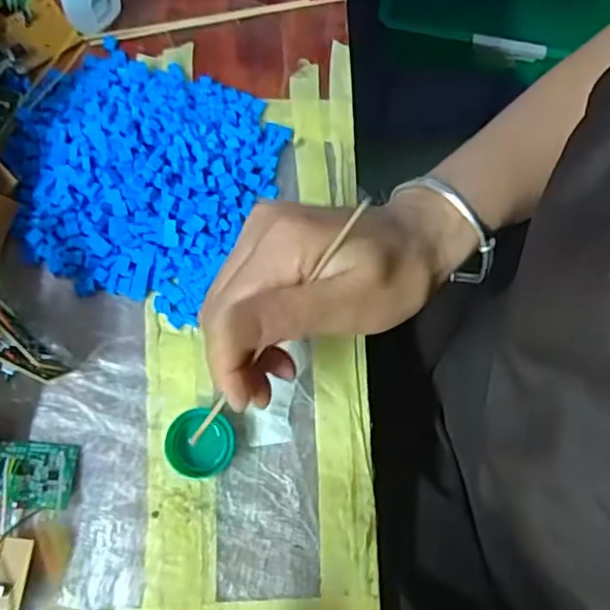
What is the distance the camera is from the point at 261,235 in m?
0.244

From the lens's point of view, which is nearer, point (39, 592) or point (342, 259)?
point (342, 259)

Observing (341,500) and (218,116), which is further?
(218,116)

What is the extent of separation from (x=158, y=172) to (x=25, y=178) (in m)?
0.075

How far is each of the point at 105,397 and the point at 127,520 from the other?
0.061m

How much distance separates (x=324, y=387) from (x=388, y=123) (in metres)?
0.862

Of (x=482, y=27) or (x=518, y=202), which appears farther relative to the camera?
(x=482, y=27)

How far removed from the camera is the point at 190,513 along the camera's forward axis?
0.302 meters

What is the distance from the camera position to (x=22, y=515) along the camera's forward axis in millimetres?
288

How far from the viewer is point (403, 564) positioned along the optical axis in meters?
0.327

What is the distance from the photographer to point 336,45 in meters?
0.398

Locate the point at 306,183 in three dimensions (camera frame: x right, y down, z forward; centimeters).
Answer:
(0.1, -7.1, 36.3)

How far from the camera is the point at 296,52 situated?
39.6 cm

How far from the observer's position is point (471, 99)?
1.007 m

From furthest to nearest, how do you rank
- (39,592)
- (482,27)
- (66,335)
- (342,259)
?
(482,27)
(66,335)
(39,592)
(342,259)

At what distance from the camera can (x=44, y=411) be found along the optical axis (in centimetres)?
31.5

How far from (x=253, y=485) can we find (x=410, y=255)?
5.45 inches

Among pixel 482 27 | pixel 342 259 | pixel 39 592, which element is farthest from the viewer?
pixel 482 27

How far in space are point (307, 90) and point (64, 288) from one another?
18.8 centimetres

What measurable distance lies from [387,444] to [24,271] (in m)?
0.224

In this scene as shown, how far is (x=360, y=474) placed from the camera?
314mm

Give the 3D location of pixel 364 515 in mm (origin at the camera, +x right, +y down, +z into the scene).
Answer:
(29, 103, 308)

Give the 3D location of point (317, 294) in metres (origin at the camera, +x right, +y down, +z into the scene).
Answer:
(0.005, -0.004, 0.236)
